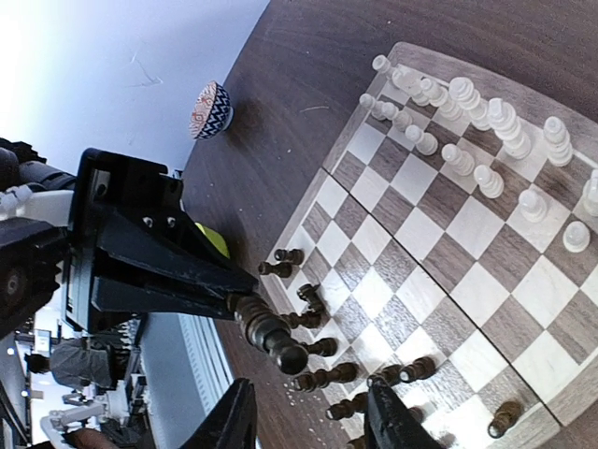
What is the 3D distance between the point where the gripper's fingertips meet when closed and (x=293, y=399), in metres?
0.263

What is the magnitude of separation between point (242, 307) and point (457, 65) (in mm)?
225

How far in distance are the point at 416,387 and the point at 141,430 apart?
109.1 centimetres

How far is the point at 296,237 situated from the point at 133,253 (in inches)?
7.90

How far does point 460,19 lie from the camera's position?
22.8 centimetres

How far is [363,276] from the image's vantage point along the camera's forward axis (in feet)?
0.800

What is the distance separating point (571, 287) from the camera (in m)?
0.128

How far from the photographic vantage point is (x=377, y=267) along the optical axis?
235 millimetres

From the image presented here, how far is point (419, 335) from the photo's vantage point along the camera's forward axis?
0.197m

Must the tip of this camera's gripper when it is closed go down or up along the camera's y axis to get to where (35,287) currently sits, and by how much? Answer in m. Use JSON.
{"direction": "up", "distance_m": 0.028}

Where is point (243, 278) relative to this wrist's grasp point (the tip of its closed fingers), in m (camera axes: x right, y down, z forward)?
(-0.029, -0.029, 0.051)

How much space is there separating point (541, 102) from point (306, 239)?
0.232m

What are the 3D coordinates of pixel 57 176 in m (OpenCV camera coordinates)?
(-0.164, -0.030, 0.166)

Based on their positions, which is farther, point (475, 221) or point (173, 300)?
point (475, 221)

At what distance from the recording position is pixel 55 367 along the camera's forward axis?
1.882m

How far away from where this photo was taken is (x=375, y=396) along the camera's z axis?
0.080 meters

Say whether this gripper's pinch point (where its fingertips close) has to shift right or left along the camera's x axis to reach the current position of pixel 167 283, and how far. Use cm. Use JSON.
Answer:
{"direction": "left", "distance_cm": 6.6}

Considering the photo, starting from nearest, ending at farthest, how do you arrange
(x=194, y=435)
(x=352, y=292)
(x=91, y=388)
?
(x=194, y=435)
(x=352, y=292)
(x=91, y=388)

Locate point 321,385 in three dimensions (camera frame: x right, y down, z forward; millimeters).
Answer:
(13, 118, 208)

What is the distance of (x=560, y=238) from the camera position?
0.451ft

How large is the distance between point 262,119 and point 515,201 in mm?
390

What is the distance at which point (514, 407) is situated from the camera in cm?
13.4

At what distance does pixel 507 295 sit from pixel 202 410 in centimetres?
52.5

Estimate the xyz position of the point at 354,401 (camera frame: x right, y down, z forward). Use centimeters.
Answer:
(3.7, 13.1, 20.6)

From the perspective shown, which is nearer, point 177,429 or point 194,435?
point 194,435

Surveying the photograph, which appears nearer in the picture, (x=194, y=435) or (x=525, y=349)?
(x=194, y=435)

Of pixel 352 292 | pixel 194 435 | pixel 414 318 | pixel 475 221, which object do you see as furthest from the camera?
pixel 352 292
